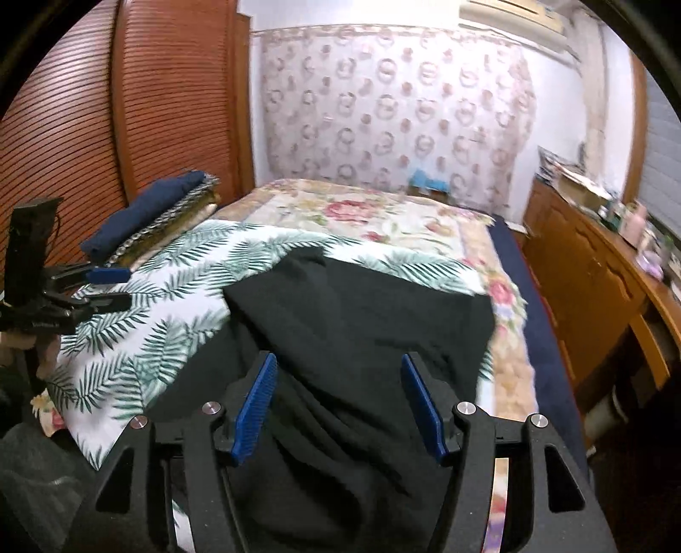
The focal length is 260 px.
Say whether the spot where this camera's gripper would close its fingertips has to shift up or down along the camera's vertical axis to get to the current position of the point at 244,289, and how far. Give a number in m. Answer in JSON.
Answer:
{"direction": "up", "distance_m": 0.038}

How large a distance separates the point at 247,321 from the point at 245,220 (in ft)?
3.155

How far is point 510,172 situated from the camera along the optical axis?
1693 millimetres

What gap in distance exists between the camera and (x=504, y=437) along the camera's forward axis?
0.061 meters

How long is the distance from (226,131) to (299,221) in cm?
71.1

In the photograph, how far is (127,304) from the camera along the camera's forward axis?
0.212 m

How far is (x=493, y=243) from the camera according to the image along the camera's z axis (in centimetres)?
110.3

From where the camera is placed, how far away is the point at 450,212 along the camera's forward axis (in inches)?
52.75

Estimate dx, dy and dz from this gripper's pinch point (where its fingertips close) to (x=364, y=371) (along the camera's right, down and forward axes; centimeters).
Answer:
(2.8, 4.7, 13.1)

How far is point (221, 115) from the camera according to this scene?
109.0cm

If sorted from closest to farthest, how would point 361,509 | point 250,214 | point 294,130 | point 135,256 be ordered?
point 361,509 < point 135,256 < point 250,214 < point 294,130

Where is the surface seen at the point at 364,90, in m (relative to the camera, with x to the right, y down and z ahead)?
(0.233, -1.619, 1.687)

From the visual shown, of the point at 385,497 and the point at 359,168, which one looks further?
the point at 359,168

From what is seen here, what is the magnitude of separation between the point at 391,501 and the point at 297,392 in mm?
135

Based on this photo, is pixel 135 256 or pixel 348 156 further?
pixel 348 156

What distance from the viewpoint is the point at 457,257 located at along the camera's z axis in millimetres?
971

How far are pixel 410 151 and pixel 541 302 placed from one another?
165.0 centimetres

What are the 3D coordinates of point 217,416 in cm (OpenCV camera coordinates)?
(-3.6, 3.9, 6.9)

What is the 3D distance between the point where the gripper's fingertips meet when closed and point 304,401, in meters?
0.128

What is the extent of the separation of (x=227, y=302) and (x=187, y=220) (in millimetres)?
308

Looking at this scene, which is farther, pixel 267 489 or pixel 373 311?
pixel 373 311

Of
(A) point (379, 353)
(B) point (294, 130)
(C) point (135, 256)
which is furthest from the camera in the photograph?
(B) point (294, 130)

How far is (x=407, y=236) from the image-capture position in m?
1.084

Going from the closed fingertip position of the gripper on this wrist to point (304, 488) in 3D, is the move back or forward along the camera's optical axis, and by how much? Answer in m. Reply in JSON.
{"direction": "forward", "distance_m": 0.040}

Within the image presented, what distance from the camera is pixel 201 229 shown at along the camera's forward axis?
1.737 feet

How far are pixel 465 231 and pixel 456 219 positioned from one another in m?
0.133

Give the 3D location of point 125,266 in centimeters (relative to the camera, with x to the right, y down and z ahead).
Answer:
(-39.1, -4.5, 37.5)
